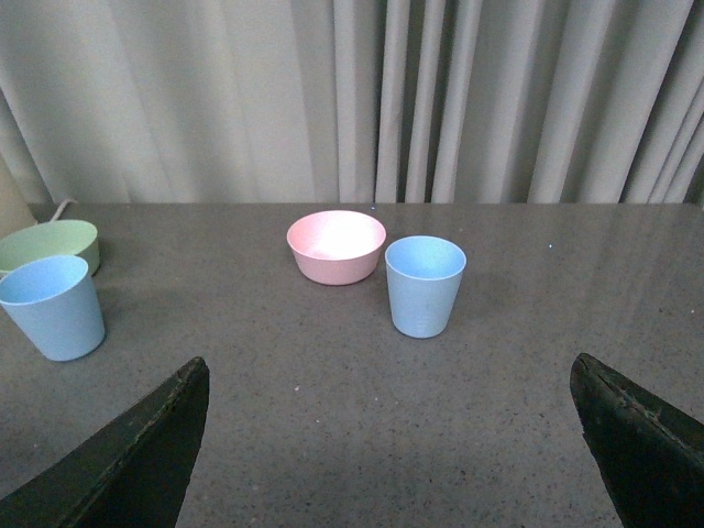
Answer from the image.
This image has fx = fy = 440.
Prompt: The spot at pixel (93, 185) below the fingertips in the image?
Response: No.

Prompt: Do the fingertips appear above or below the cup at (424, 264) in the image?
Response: In the image, the fingertips are below the cup at (424, 264).

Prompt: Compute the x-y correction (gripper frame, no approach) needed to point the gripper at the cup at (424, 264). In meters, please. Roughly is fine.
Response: Move the gripper 0.07 m right and 0.16 m down.

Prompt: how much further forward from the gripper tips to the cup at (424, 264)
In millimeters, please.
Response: 325 mm in the pointing direction.

